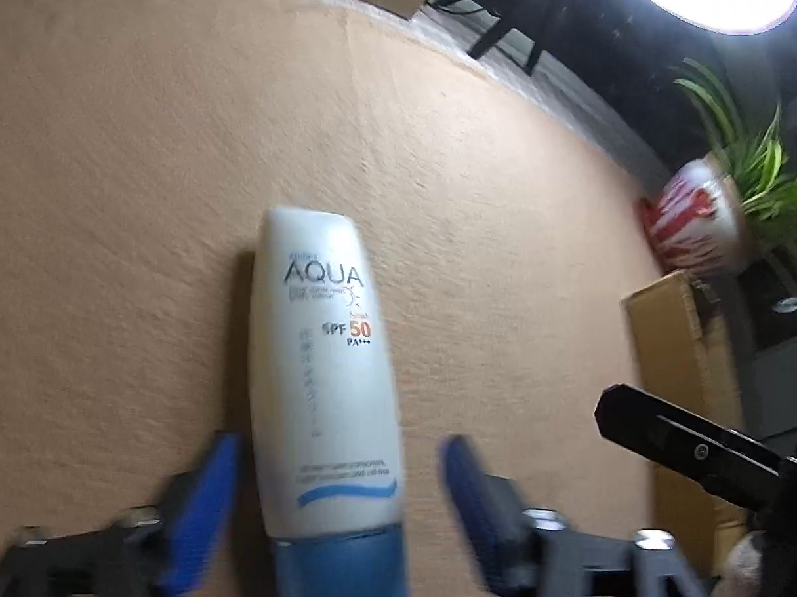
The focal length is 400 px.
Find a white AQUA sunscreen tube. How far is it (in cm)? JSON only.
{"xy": [326, 426], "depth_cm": 11.1}
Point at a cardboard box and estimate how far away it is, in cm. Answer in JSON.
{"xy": [679, 335], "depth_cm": 23.7}
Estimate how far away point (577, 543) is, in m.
0.062
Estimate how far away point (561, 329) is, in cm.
22.7
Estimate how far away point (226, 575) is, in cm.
10.6
